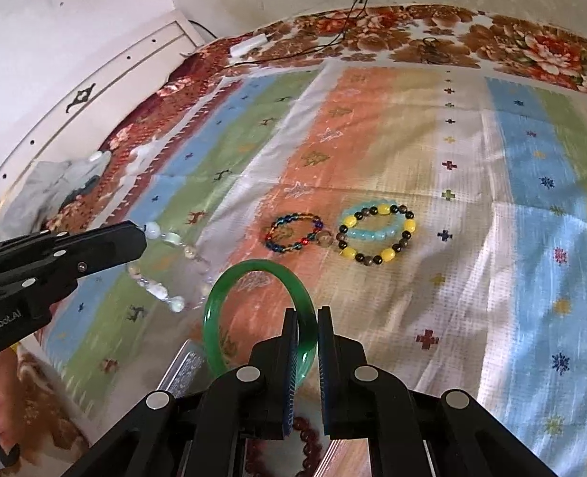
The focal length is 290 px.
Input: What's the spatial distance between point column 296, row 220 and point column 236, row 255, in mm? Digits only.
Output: 84
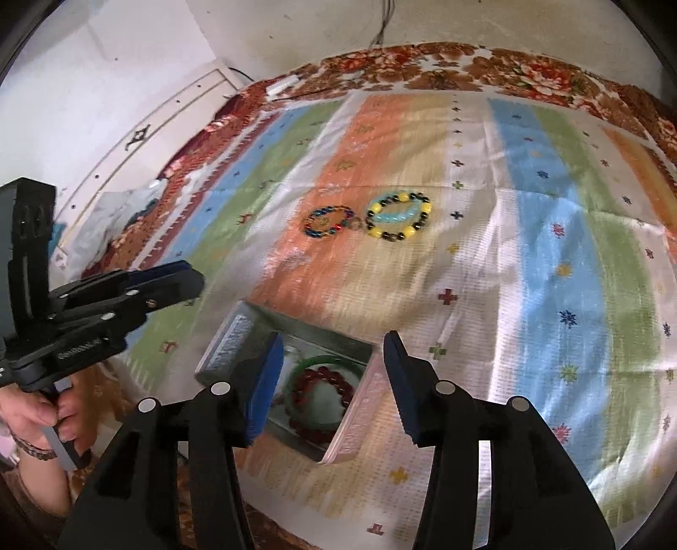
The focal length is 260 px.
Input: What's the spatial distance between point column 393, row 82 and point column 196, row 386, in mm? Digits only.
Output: 880
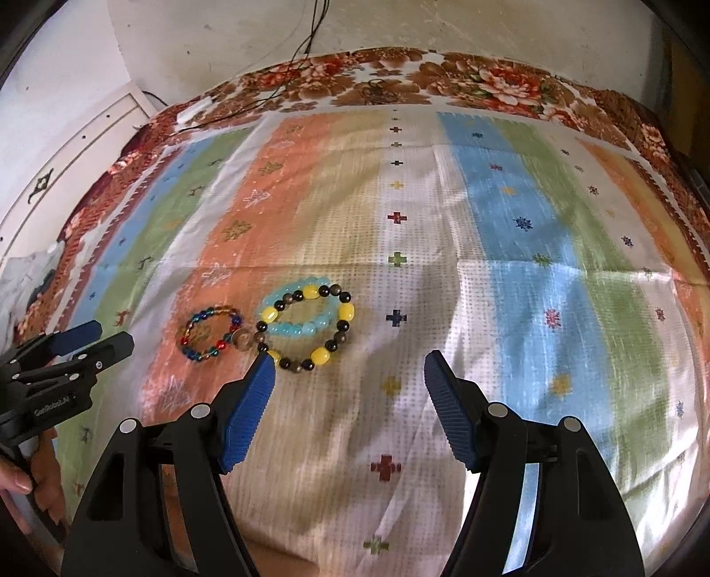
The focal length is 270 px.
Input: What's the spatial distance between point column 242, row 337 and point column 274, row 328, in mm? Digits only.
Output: 33
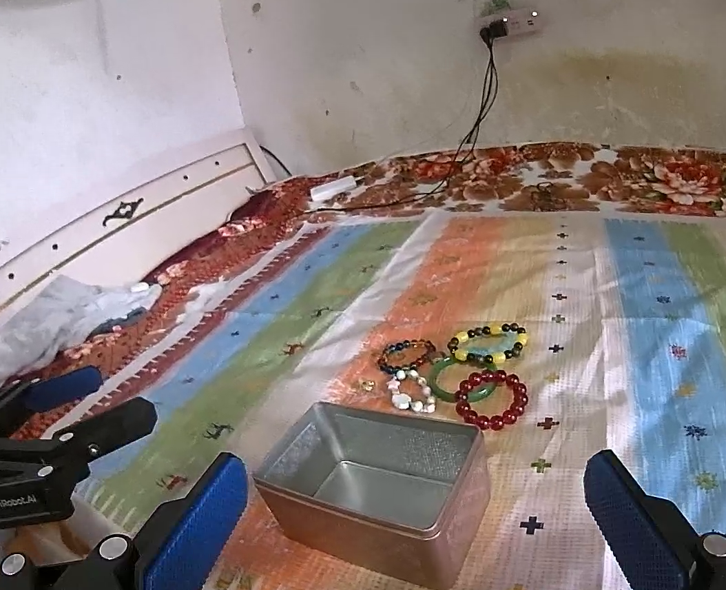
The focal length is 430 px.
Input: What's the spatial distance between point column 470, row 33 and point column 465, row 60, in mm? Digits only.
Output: 86
